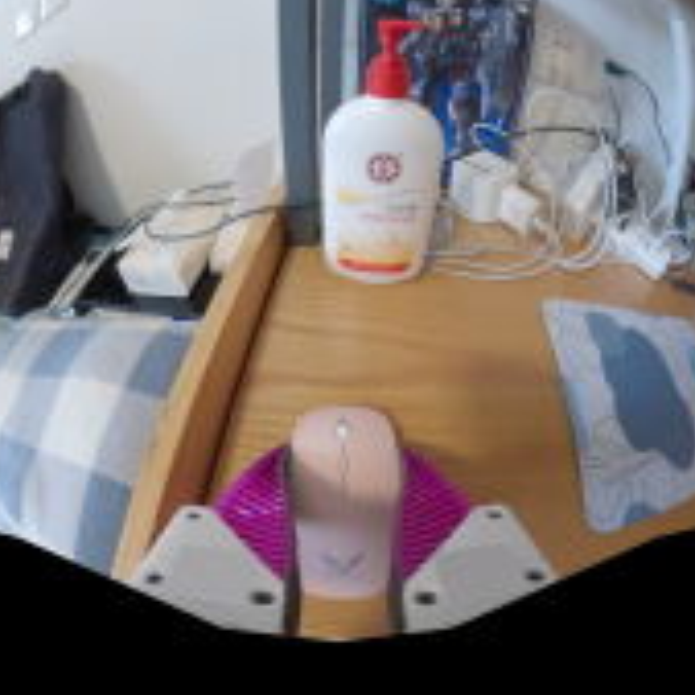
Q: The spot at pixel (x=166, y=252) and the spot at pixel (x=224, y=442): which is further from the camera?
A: spot at pixel (x=166, y=252)
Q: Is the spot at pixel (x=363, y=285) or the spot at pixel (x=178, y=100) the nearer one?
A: spot at pixel (x=363, y=285)
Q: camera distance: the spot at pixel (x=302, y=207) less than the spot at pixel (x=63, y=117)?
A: yep
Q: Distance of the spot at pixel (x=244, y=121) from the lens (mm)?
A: 439
